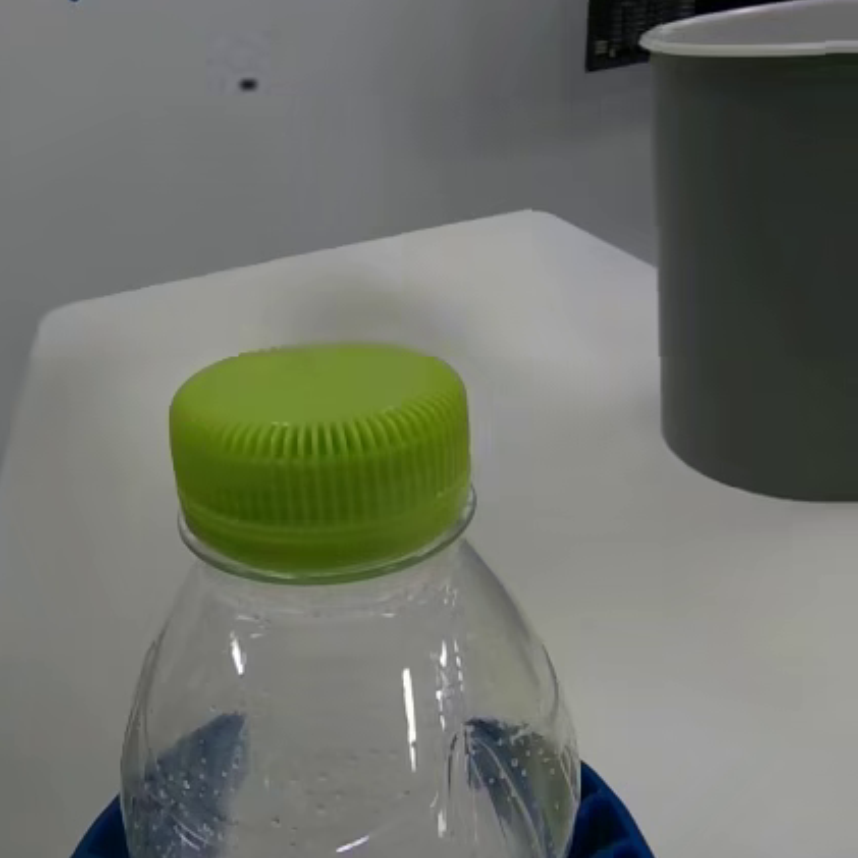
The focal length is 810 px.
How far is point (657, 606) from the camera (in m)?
0.389
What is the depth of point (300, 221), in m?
1.732
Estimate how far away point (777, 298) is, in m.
0.381
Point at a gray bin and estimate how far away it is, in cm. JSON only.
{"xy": [757, 141], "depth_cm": 34.8}
